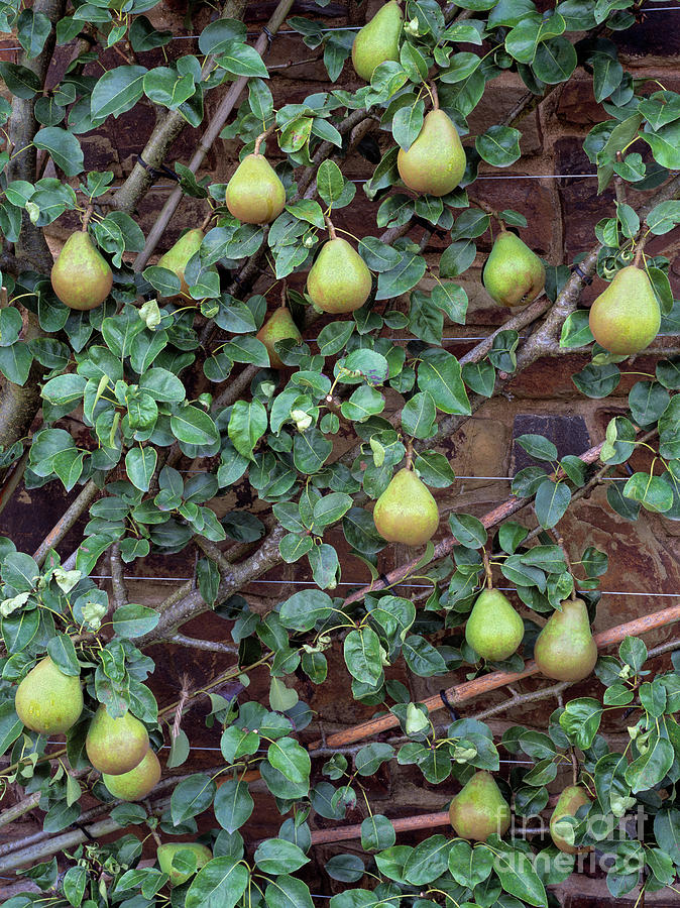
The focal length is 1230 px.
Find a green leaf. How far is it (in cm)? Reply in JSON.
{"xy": [117, 92], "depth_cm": 130.9}
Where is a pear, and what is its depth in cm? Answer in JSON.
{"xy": [626, 313], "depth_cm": 120.9}
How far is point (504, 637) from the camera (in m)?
1.32
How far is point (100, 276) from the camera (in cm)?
132.3
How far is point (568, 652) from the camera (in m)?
1.34
